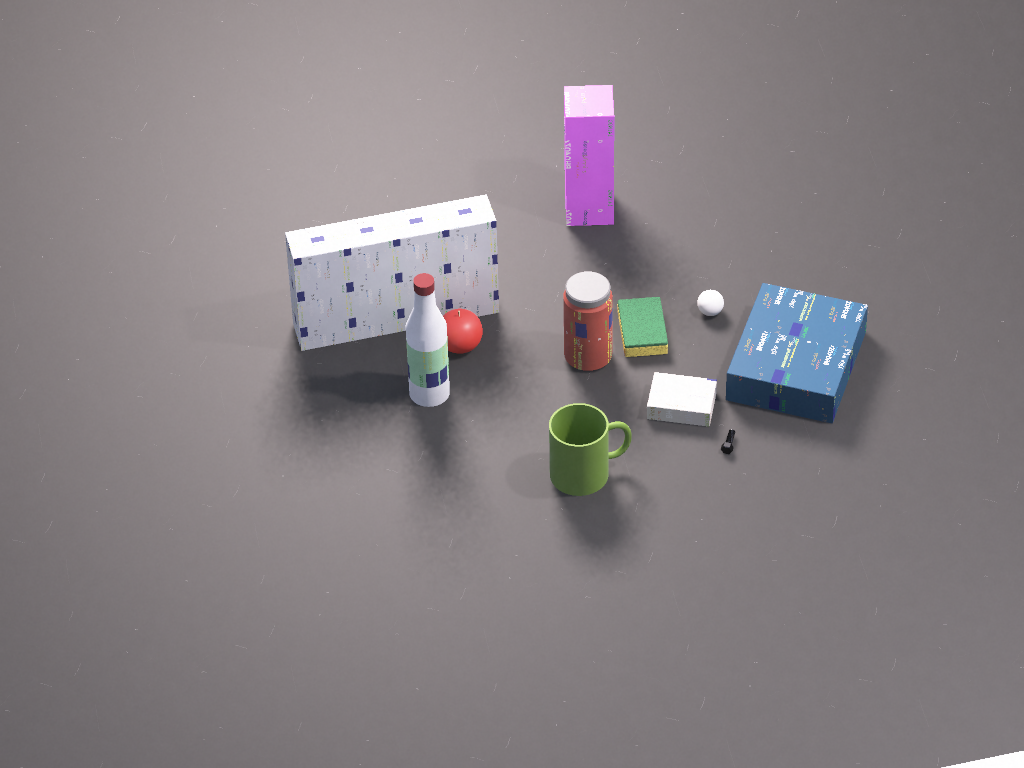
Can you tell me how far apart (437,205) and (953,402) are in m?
0.82

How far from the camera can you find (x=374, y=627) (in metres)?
4.91

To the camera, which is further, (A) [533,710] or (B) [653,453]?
(B) [653,453]

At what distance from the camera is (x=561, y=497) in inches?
199.86

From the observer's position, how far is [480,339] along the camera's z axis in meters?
5.27

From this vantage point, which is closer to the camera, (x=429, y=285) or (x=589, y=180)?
(x=429, y=285)

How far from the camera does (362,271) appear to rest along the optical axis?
17.090ft

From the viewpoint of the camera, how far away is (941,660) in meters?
4.85

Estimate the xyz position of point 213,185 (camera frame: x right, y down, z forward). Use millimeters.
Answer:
(-470, -313, 5554)

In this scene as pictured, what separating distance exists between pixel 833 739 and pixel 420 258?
990 millimetres

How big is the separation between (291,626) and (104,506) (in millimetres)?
363

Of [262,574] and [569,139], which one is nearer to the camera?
[262,574]

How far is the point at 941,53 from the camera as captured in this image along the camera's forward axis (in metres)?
5.74

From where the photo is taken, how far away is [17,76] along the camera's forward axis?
574.6 cm

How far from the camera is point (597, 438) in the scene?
509.6 cm

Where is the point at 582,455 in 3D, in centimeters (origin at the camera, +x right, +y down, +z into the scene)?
(10.0, 10.2, 501.7)

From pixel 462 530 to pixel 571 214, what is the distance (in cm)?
65.2
